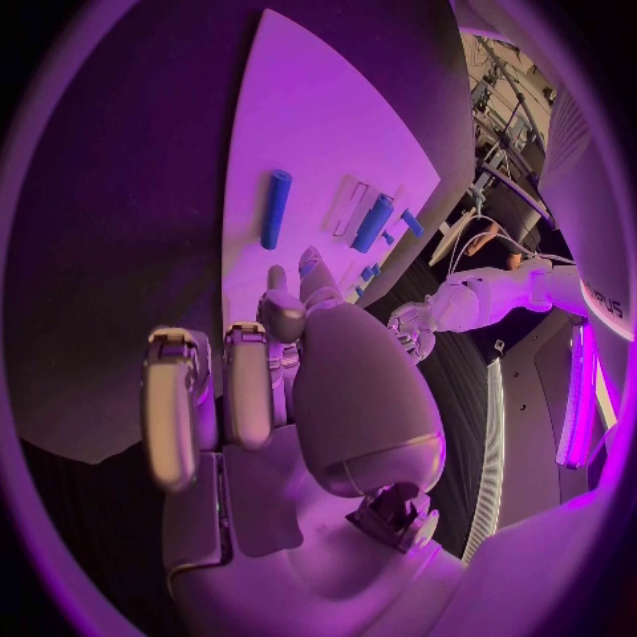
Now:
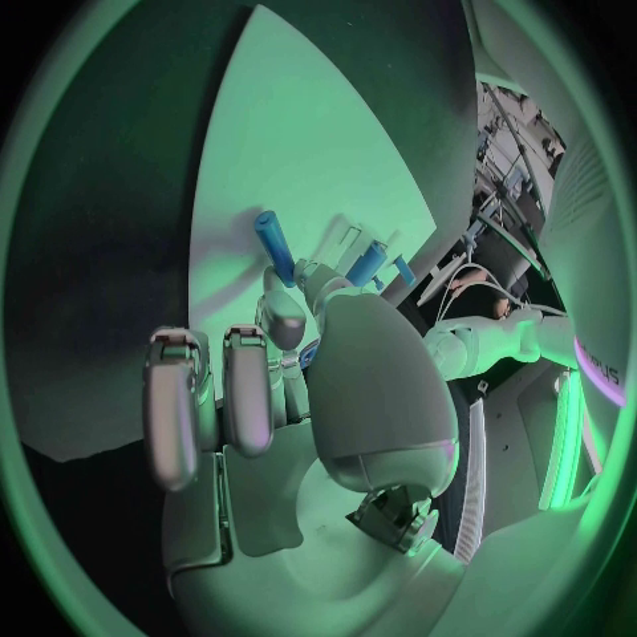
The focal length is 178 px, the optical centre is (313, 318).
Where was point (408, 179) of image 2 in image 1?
[407, 136]
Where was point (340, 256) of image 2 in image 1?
[351, 212]
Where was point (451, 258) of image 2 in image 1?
[461, 213]
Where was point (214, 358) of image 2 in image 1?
hidden
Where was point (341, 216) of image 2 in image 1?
[350, 176]
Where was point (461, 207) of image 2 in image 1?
[463, 159]
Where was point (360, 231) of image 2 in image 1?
[367, 186]
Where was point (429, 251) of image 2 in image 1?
[435, 205]
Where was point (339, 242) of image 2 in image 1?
[350, 198]
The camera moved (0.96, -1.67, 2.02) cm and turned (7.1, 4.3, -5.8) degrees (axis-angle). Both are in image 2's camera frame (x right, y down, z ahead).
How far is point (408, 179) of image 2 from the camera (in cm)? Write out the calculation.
Match in image 1: (407, 136)
Lens distortion: too large to triangulate
Depth ~ 15.1 cm
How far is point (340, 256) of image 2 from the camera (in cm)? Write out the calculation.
Match in image 1: (351, 212)
Lens distortion: too large to triangulate
Depth ~ 16.9 cm
